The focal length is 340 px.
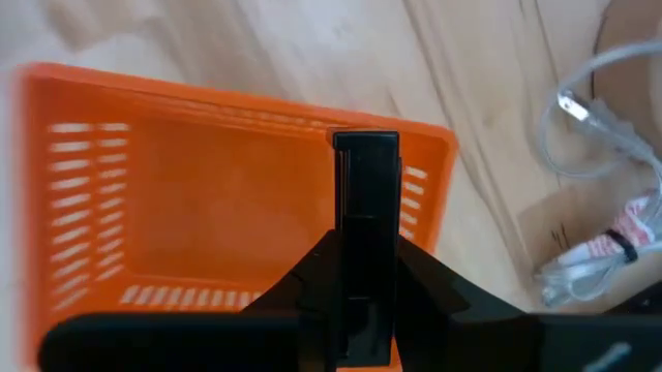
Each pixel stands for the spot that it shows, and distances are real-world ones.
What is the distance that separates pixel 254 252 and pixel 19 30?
14.8 cm

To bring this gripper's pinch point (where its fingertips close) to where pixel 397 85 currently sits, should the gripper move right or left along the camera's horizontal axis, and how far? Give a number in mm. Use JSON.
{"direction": "right", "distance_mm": 26}

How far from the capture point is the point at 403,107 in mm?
186

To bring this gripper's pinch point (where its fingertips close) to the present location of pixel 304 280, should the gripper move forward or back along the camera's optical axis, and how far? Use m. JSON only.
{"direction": "back", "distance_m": 0.038}

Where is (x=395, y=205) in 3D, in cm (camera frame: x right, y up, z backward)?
(1.7, -0.5, -8.6)

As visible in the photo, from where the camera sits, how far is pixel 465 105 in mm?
193

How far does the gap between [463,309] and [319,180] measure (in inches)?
5.17

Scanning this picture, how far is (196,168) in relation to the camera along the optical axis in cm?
17.3

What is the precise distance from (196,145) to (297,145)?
5.1 cm

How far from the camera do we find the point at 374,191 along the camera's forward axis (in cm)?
8.6

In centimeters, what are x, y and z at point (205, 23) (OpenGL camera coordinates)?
(-6.0, 7.9, -16.1)

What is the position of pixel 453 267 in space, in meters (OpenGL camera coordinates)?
(0.079, -0.051, -0.214)

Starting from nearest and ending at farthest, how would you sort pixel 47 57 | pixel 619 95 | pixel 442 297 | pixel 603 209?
1. pixel 442 297
2. pixel 47 57
3. pixel 619 95
4. pixel 603 209

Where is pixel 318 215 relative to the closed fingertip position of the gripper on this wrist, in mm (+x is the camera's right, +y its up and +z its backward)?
(-17, 3, -80)

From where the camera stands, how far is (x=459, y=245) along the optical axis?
0.693 ft

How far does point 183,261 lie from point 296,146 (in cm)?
8.7

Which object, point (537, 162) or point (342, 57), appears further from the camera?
point (537, 162)

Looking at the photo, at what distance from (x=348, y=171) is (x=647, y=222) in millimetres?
214

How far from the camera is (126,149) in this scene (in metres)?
0.160

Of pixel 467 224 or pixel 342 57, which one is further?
pixel 467 224

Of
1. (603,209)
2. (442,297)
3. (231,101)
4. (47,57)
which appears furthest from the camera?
(603,209)

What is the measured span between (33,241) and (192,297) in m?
0.079

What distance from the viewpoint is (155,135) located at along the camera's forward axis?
0.166 m

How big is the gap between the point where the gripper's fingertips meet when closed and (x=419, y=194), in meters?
0.048

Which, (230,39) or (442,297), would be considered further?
(230,39)

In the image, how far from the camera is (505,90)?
0.195 meters

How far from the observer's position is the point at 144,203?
0.562 ft
